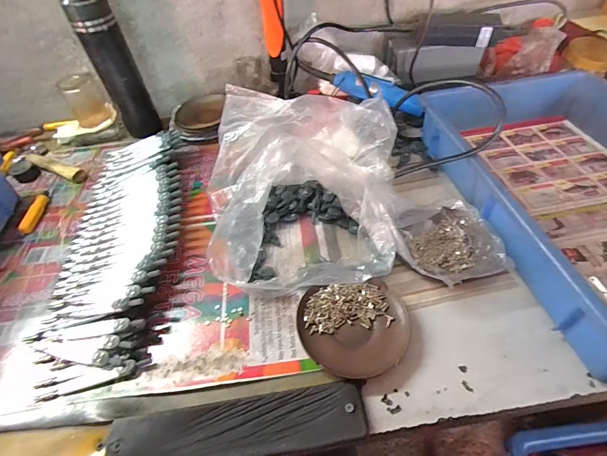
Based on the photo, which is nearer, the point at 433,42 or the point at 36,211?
the point at 36,211

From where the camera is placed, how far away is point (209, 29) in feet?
1.88

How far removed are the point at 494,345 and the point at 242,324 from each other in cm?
26.6

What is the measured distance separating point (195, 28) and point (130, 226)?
368 mm

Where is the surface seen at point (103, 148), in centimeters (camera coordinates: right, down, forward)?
(-37.1, -14.8, 61.2)

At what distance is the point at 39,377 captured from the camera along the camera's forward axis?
33.7 centimetres

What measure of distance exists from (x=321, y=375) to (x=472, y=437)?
2.291ft

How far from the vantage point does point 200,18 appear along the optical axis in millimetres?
558

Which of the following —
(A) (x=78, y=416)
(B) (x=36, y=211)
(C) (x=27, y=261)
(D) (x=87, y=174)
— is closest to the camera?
(A) (x=78, y=416)

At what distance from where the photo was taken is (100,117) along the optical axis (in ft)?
2.10

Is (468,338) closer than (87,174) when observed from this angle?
Yes

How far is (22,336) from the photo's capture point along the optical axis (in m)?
0.37

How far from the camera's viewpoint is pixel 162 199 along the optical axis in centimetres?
45.7

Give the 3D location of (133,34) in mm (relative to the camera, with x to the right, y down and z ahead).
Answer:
(-291, -331, 565)

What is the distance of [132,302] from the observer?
1.159 ft

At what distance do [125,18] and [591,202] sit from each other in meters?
0.76

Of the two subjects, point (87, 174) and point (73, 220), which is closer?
point (73, 220)

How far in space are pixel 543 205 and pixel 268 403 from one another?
1.418ft

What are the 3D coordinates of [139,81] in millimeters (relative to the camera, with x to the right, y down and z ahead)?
(-290, -258, 581)

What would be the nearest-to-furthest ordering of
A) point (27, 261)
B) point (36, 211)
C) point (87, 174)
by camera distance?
point (27, 261)
point (36, 211)
point (87, 174)

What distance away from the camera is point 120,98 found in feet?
1.87

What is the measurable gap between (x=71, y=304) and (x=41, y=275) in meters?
0.10

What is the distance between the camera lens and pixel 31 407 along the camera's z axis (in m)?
0.32
